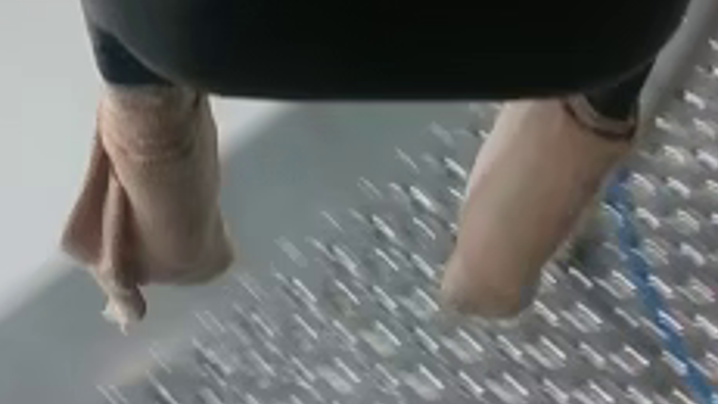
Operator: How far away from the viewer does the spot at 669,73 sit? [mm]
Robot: 398
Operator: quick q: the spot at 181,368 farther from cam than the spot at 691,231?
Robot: No
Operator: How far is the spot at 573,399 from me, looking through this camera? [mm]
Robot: 320
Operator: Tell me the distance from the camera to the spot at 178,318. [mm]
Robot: 314
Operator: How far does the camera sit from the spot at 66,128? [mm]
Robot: 349
